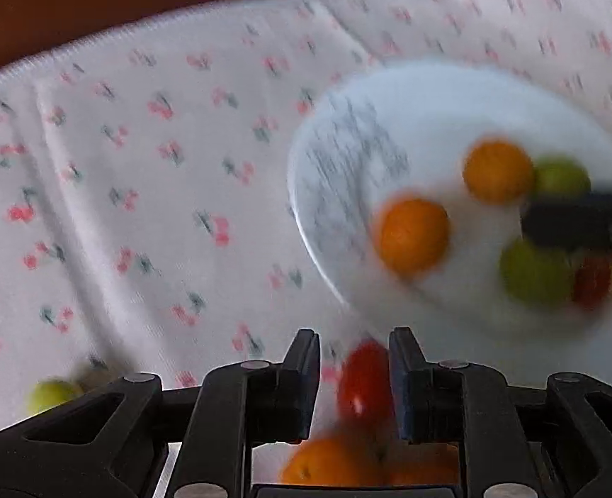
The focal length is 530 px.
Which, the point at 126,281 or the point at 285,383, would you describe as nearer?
the point at 285,383

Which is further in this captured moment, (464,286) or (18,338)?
(464,286)

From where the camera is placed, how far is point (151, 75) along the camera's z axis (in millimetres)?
274

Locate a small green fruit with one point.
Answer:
[52, 394]

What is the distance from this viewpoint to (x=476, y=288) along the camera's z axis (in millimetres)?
220

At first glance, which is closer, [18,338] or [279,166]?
[18,338]

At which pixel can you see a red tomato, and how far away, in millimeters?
(365, 383), 184 millimeters

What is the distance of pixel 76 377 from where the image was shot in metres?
0.18

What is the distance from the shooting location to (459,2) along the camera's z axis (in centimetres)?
36.9

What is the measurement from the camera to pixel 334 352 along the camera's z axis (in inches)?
7.95

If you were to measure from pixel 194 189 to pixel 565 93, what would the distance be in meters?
0.26

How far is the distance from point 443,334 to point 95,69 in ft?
0.75

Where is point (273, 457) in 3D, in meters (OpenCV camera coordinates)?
(-0.012, 0.073, 0.174)

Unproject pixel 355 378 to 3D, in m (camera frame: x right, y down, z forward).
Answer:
(0.017, 0.047, 0.186)

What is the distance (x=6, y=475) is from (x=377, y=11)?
354mm

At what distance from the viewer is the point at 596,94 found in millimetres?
321

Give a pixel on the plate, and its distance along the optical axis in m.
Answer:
(428, 107), 0.283 m

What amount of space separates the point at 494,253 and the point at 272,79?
0.504 feet

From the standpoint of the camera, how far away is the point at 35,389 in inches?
6.24

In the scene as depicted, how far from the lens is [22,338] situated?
0.609ft
